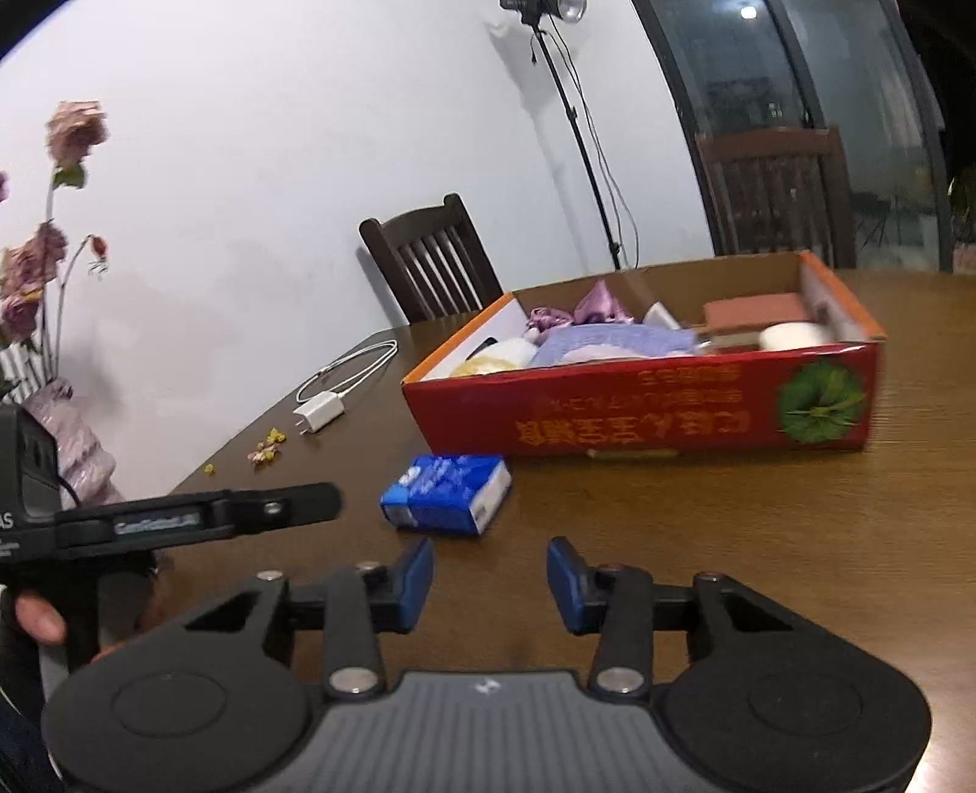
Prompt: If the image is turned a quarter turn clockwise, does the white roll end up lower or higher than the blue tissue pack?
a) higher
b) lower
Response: b)

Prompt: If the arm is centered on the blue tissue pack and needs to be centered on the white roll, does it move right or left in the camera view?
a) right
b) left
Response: a)

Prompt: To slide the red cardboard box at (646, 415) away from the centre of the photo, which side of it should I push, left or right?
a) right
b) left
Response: b)

